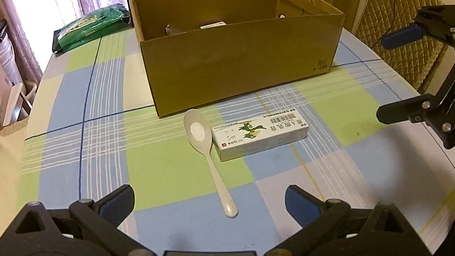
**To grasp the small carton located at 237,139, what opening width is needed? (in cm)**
Probably around 4.5 centimeters.

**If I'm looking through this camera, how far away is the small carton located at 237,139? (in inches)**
11.3 inches from the camera.

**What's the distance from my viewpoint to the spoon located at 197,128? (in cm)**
About 32.5 centimeters from the camera.

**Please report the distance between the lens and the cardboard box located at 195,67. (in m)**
Its depth is about 0.304 meters.

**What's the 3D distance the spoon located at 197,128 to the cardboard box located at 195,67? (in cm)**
It comes to 8.2 centimeters.

